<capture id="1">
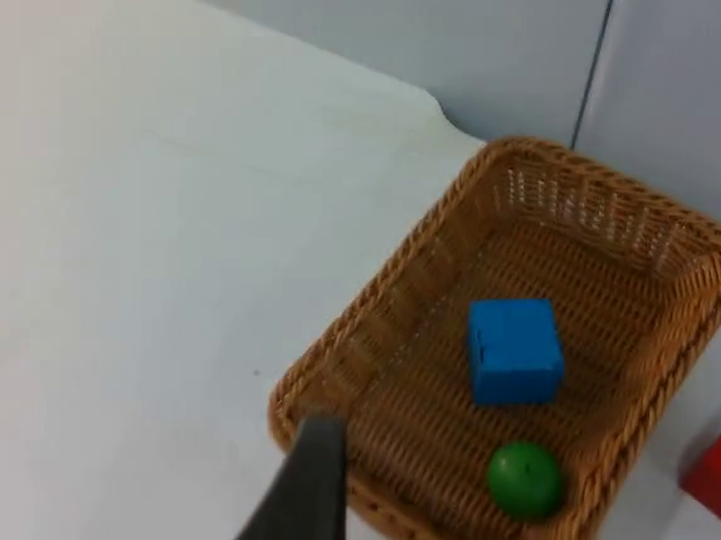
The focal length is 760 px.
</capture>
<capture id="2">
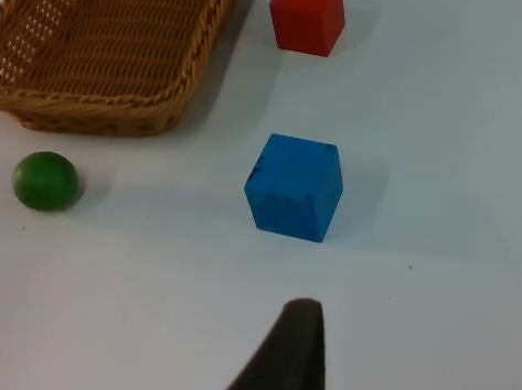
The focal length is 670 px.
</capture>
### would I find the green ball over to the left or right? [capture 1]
Right.

